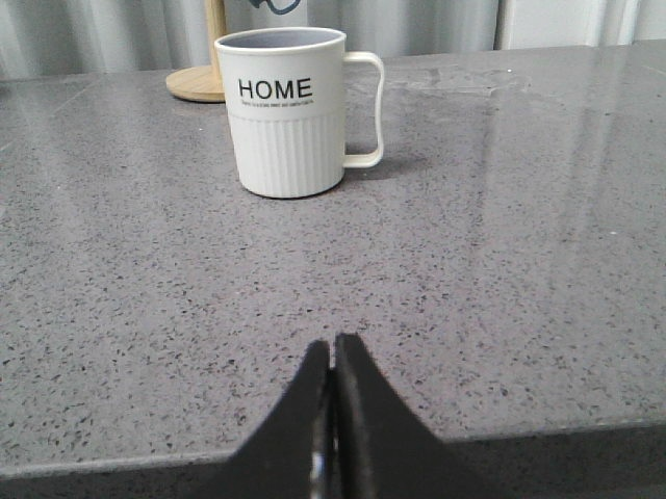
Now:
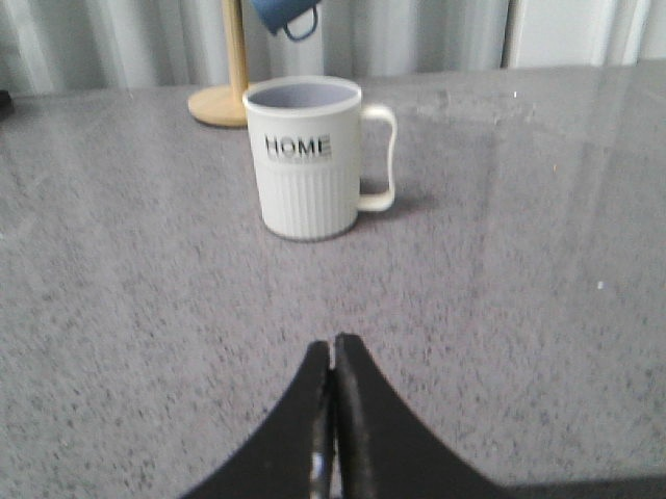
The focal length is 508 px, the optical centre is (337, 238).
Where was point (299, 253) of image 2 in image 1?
[278, 210]
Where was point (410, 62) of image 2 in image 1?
[400, 47]
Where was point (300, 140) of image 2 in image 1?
[277, 83]
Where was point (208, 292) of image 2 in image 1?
[174, 248]
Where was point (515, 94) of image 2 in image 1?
[509, 70]
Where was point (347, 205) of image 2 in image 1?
[331, 159]
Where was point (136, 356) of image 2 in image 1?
[85, 310]
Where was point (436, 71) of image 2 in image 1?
[427, 54]
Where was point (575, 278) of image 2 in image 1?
[585, 226]
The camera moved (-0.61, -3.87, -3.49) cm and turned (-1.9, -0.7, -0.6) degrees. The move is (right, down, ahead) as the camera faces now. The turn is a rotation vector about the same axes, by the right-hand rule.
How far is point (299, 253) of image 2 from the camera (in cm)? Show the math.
Same point in image 1: (278, 210)
Lens distortion: small
With the camera's turn undone = (278, 210) rotated by (1.9, 0.7, 0.6) degrees = (285, 193)
Shift in y = 193 - 253 = -60 px
Pixels from centre = 193 - 238 = -45 px
Depth = (focal length * move down - pixels from centre * move ahead) / shift = (508 * (-3.87) - (-45) * (-3.49)) / (-60) = (-1965.96 - 157.05) / (-60) = -2123.01 / (-60) = 35.4 cm
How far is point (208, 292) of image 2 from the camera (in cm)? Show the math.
Same point in image 1: (174, 248)
Lens distortion: small
With the camera's turn undone = (174, 248) rotated by (1.9, 0.7, 0.6) degrees = (181, 229)
Shift in y = 229 - 292 = -63 px
Pixels from centre = 229 - 238 = -9 px
Depth = (focal length * move down - pixels from centre * move ahead) / shift = (508 * (-3.87) - (-9) * (-3.49)) / (-63) = (-1965.96 - 31.41) / (-63) = -1997.37 / (-63) = 31.7 cm
